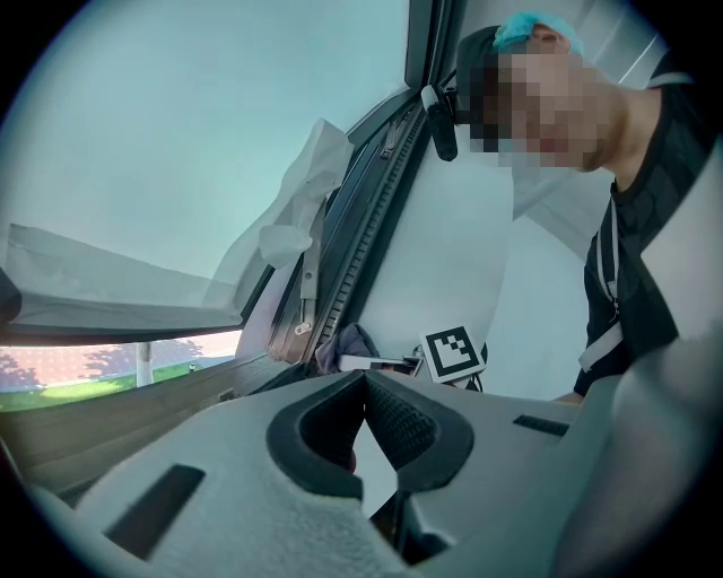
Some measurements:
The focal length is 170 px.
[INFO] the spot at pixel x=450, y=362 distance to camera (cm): 16.9
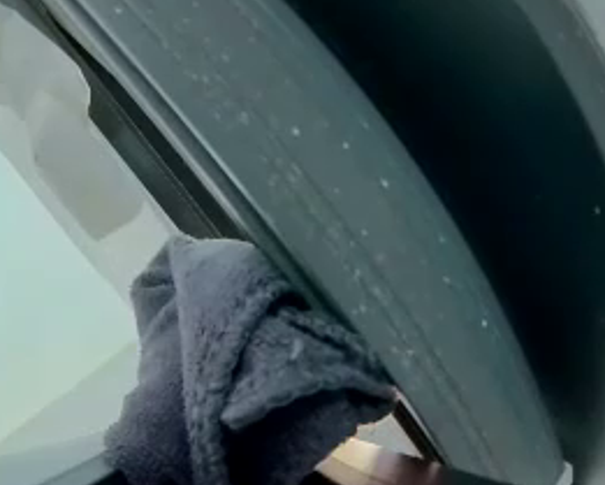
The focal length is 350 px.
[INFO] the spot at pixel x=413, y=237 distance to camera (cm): 6.7
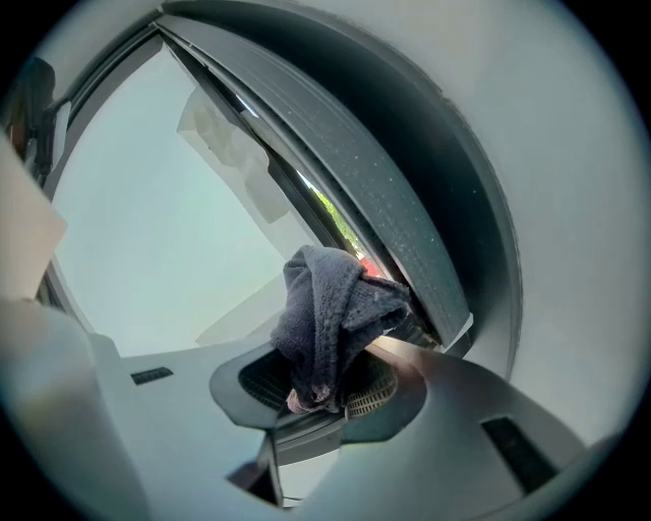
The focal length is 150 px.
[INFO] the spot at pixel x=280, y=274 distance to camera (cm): 25.9
